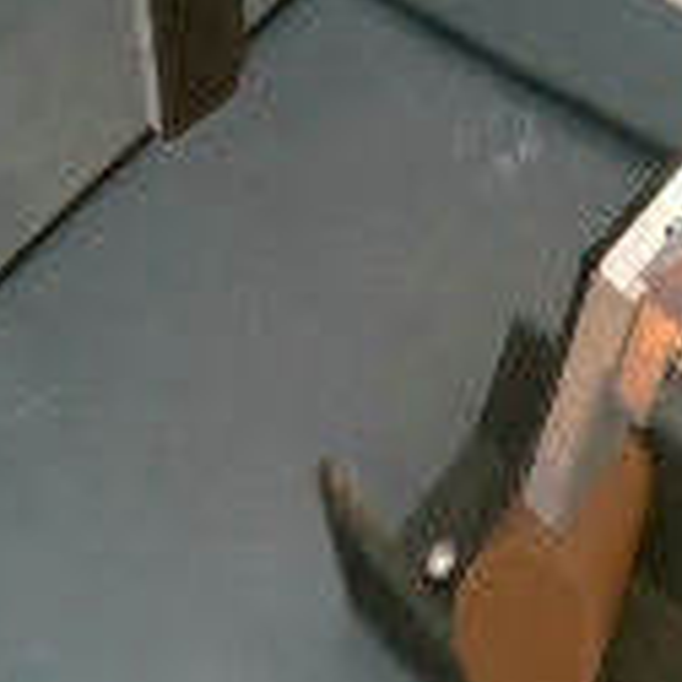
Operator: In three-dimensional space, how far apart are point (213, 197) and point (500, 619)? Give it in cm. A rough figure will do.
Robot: 28
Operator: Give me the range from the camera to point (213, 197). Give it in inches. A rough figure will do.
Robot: 18
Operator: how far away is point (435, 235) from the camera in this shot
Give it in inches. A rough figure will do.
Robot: 17
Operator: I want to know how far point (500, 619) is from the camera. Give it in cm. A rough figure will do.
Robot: 23
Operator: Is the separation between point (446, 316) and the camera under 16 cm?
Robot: No
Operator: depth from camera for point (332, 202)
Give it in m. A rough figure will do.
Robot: 0.45
